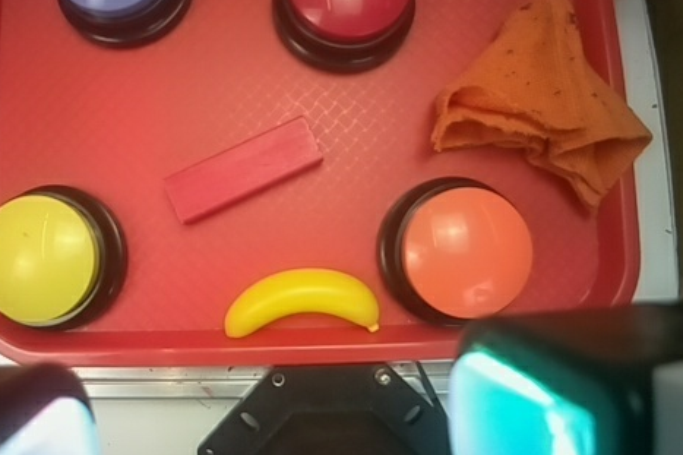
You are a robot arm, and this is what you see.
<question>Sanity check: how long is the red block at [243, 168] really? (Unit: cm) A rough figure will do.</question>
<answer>9cm</answer>
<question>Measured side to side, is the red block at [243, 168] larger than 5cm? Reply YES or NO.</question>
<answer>NO</answer>
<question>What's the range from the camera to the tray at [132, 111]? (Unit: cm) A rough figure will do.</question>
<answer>29cm</answer>
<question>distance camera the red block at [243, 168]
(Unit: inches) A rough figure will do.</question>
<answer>11in</answer>
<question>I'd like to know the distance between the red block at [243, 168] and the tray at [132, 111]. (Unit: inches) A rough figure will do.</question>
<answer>3in</answer>
